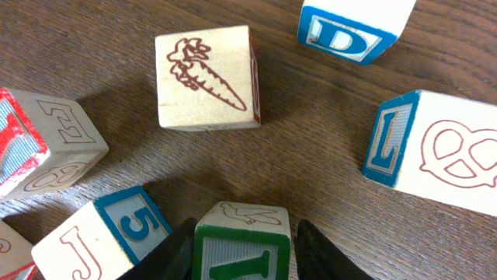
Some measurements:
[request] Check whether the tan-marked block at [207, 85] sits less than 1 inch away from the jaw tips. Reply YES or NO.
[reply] NO
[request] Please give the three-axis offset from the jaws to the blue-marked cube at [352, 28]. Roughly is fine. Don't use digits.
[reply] right: one inch, up: three inches and forward: one inch
